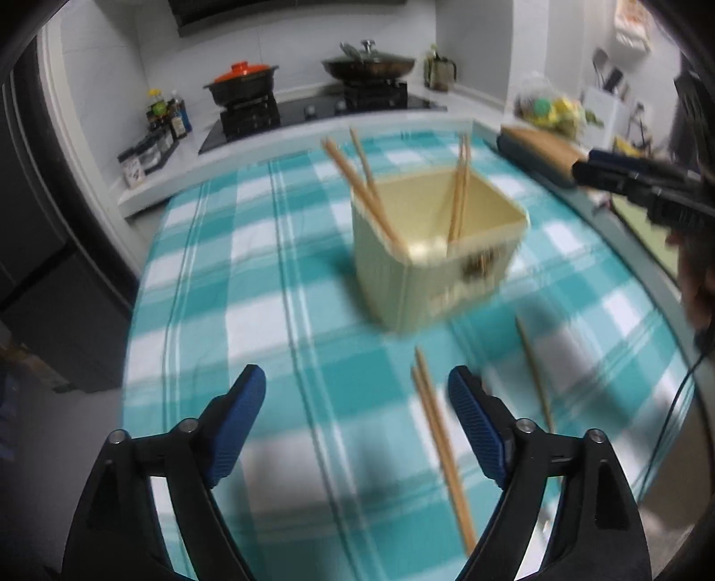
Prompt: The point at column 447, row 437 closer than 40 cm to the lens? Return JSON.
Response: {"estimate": true}

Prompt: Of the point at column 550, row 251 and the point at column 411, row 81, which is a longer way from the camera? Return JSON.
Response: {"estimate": "point at column 411, row 81"}

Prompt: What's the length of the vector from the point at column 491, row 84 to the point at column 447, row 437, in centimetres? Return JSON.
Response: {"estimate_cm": 112.1}

